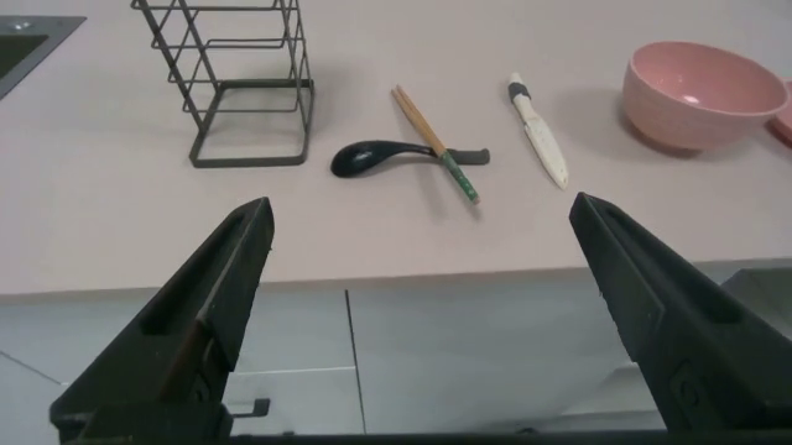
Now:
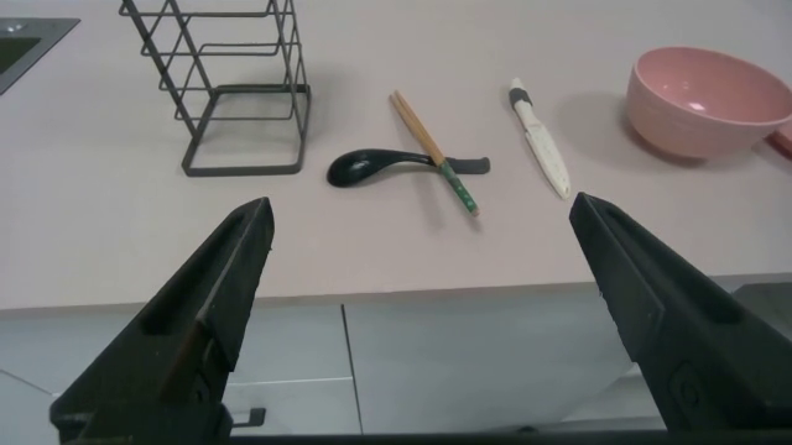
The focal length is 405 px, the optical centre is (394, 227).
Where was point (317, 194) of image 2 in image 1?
[321, 185]
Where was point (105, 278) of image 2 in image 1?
[117, 264]
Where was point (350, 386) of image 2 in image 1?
[353, 376]
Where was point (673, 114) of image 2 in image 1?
[669, 105]
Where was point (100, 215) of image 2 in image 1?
[111, 205]
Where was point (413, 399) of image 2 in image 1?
[415, 390]
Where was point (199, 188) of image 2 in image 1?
[206, 179]
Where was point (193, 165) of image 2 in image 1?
[200, 156]
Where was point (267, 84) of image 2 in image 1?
[272, 79]
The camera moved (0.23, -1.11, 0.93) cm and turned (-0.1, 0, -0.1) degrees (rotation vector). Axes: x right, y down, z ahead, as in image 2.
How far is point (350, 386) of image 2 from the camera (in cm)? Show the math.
Match in image 1: (353, 376)
Lens distortion: small
Without the rotation = (353, 376) rotated by (0.1, 0, 0.1) degrees = (353, 375)
Disparity in y = 375 - 386 = -11 px
Pixels from centre = 375 - 227 = 148 px
Depth = (focal length * move down - pixels from centre * move ahead) / disparity = (405 * (-1.11) - 148 * 0.93) / (-11) = (-449.55 - 137.64) / (-11) = -587.19 / (-11) = 53.4 cm
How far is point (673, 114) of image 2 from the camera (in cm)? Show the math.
Match in image 1: (669, 105)
Lens distortion: small
Without the rotation = (669, 105) rotated by (0.1, 0, 0.1) degrees = (669, 105)
Disparity in y = 105 - 114 = -9 px, too small to triangulate
Depth by eye ≈ 38.1 cm
